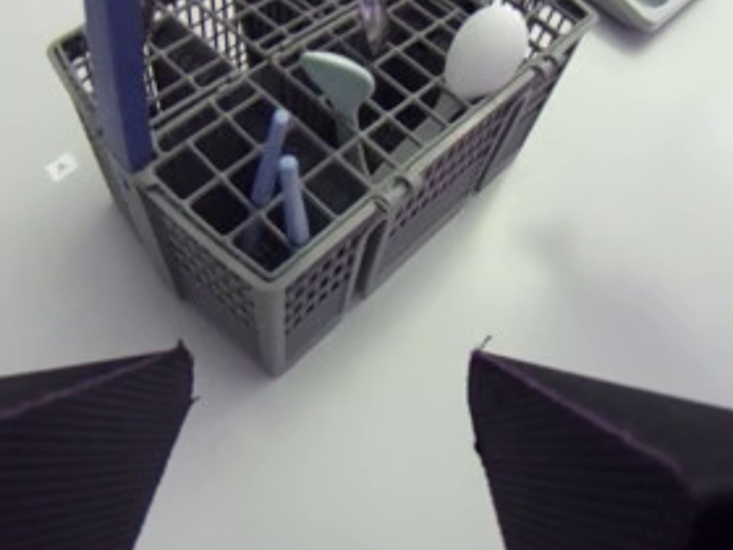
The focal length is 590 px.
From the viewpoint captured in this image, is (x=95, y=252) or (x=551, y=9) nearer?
(x=551, y=9)

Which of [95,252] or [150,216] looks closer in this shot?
[150,216]

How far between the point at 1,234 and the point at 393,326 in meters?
0.23

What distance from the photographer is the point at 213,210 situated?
0.653 feet

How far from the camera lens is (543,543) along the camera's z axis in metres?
0.07

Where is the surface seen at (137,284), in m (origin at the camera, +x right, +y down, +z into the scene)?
(-0.120, 0.007, 0.297)

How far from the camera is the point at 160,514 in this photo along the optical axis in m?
0.25

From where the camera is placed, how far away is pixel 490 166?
0.32 metres

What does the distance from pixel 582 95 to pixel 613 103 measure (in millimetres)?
26

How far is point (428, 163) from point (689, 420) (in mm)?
159

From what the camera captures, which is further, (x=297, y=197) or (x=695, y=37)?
(x=695, y=37)

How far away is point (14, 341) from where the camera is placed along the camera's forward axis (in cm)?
27.3

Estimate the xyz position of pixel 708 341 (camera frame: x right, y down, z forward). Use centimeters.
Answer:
(21.3, 4.7, 32.7)

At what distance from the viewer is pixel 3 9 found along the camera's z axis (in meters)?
0.37

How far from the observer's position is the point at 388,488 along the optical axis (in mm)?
271

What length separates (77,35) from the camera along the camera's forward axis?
0.708 feet

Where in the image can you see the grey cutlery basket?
(331, 281)

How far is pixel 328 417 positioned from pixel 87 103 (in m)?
0.18
